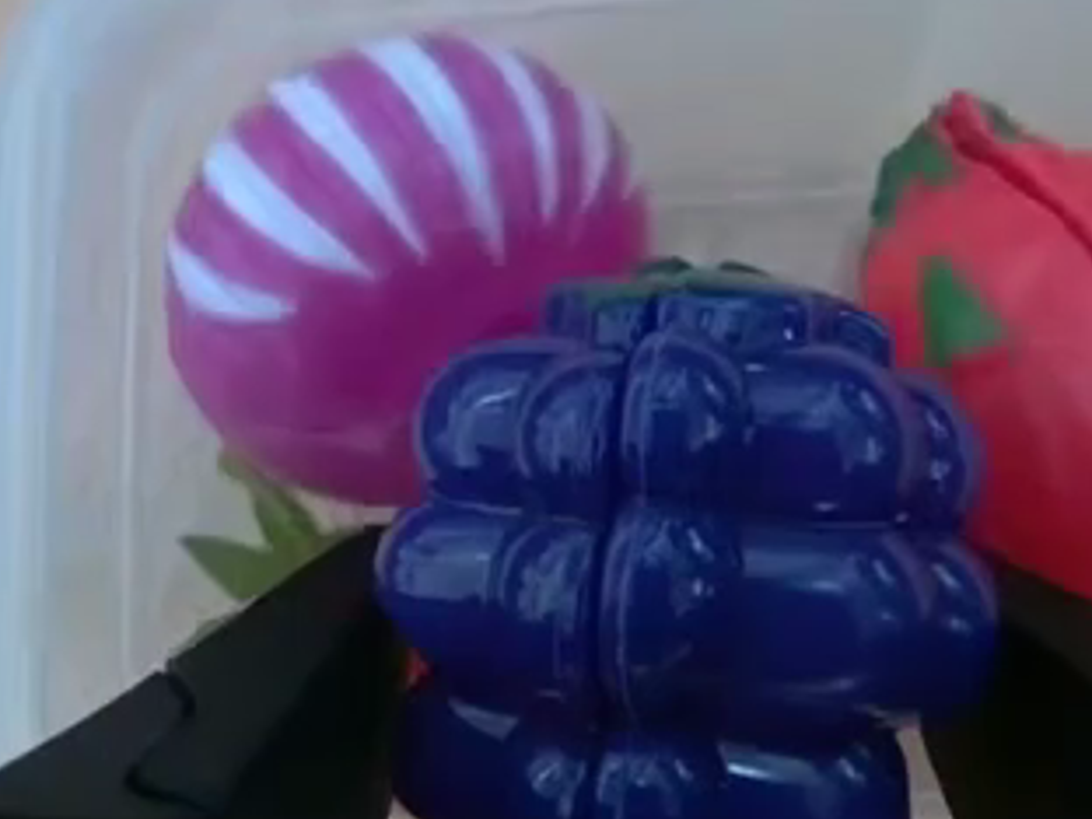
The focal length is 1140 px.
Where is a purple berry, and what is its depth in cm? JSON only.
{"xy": [673, 624], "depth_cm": 7.6}
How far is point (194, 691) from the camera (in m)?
0.07
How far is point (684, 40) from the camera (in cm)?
15.8
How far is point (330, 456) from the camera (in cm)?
11.5
